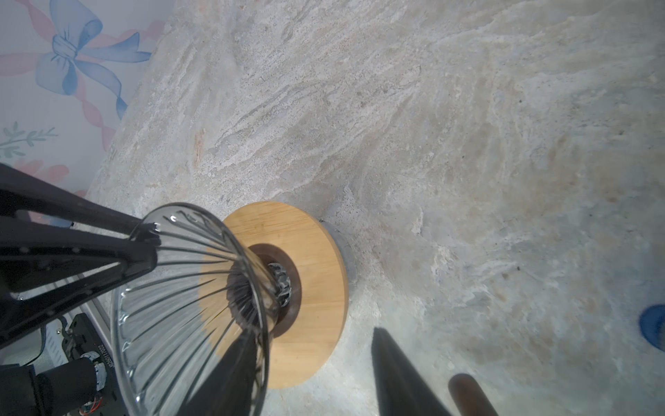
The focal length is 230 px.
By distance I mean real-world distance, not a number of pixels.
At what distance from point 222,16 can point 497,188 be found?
428mm

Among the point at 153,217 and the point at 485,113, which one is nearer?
the point at 153,217

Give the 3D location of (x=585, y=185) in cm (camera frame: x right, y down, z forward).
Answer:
(22.1, -1.6, 18.9)

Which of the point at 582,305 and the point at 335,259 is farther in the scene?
the point at 582,305

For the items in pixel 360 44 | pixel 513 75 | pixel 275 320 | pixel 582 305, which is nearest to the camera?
pixel 275 320

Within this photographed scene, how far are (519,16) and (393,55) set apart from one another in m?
0.112

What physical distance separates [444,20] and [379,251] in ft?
0.770

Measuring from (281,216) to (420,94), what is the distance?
0.194 meters

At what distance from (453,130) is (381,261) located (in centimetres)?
14.1

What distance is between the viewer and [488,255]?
208 millimetres

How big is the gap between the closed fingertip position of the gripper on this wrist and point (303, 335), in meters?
0.064

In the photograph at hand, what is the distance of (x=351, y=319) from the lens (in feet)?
0.805

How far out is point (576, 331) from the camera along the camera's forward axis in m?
0.183

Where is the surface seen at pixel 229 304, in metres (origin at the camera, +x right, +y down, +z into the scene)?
(-0.063, 0.067, 0.173)

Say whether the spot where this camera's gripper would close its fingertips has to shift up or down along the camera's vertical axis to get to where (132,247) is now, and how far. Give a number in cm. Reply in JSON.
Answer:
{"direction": "up", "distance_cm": 3.0}

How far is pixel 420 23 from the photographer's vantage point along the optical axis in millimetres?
249

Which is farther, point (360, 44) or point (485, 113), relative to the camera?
point (360, 44)

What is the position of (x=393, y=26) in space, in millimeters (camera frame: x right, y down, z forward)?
(88, -189, 259)

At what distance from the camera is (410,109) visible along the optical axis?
9.63 inches

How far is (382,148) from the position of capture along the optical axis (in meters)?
0.251

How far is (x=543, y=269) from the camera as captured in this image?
194 mm

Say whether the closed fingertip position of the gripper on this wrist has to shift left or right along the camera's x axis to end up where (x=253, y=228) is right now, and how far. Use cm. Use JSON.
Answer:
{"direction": "left", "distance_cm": 4.4}

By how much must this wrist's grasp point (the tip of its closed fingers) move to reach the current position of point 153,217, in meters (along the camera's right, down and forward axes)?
(-0.092, -0.045, 0.042)

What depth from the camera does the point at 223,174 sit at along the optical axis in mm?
327

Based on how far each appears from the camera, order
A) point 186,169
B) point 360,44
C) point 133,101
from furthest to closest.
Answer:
1. point 133,101
2. point 186,169
3. point 360,44

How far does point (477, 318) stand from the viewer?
0.207 meters

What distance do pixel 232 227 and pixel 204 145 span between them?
21.8 cm
